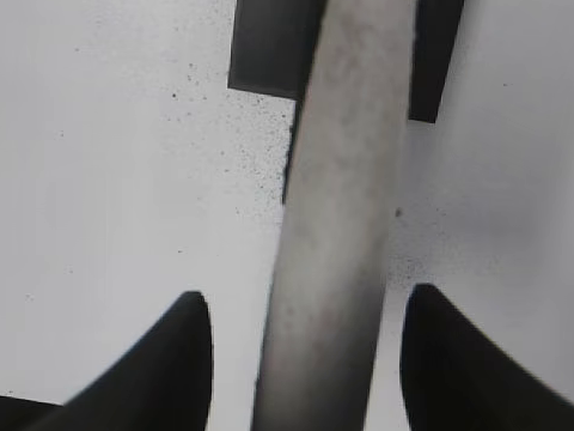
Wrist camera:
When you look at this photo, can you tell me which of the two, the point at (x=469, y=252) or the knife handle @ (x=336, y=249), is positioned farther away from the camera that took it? the point at (x=469, y=252)
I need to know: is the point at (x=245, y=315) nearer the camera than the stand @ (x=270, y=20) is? nope
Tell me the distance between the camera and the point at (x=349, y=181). roughly 3.1 in
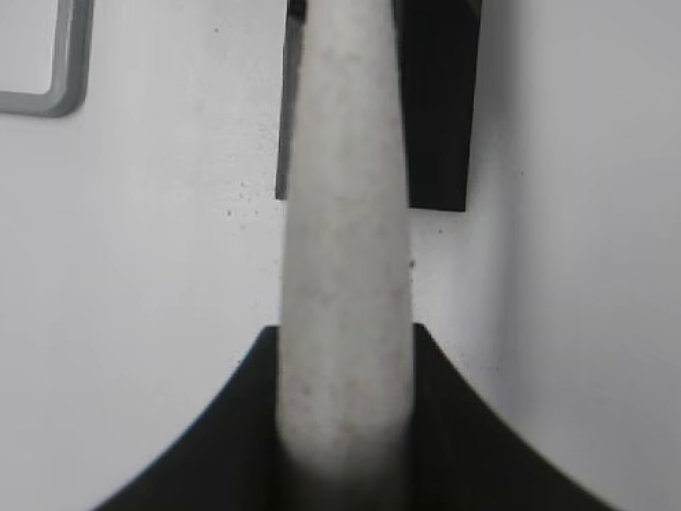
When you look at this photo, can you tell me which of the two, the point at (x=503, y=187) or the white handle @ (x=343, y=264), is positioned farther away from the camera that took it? the point at (x=503, y=187)
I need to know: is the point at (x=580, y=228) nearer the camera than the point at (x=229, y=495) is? nope
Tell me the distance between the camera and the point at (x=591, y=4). roughly 10.3 in
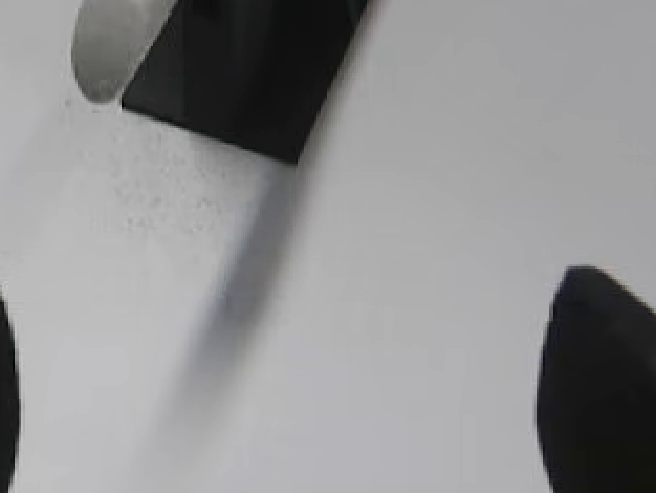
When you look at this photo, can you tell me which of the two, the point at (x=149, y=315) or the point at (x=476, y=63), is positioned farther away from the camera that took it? the point at (x=476, y=63)
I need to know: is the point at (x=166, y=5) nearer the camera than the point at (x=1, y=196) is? yep
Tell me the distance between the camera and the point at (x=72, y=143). roughly 16.0 in
